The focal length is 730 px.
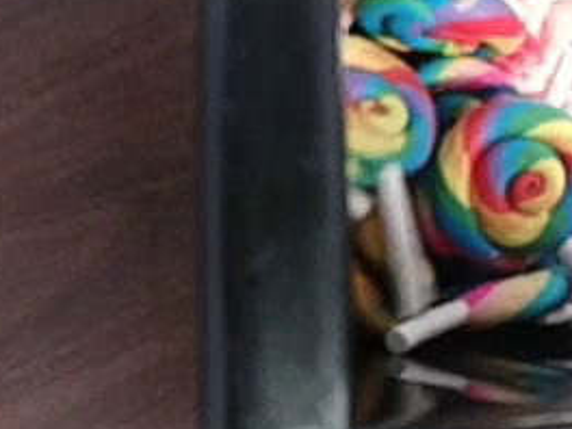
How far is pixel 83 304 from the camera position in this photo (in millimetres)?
186

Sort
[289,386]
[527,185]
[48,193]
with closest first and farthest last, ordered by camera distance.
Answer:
[289,386] < [527,185] < [48,193]

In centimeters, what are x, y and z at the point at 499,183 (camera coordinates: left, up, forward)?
(-3.1, 0.5, 10.3)

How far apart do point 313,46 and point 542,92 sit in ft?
0.248

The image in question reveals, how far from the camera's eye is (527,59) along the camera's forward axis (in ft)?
0.364

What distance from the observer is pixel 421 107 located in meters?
0.106

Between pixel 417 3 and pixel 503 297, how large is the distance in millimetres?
47

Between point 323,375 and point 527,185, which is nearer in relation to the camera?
point 323,375

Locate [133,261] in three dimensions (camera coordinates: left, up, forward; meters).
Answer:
(0.039, -0.012, 0.185)

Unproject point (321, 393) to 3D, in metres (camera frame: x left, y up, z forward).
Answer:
(-0.002, -0.011, 0.045)

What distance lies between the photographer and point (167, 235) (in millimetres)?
184

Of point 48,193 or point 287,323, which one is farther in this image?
point 48,193

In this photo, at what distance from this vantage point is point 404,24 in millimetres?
111

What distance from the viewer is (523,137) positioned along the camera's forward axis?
0.336ft

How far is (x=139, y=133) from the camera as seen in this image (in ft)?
0.603

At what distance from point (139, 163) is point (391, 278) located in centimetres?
10.2

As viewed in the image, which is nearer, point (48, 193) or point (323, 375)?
point (323, 375)

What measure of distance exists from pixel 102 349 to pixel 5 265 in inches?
1.39

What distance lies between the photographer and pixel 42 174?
185 mm

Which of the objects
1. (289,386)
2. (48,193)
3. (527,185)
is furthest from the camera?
(48,193)

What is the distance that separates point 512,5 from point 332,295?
0.080 m

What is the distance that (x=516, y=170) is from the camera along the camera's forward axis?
10.3 centimetres
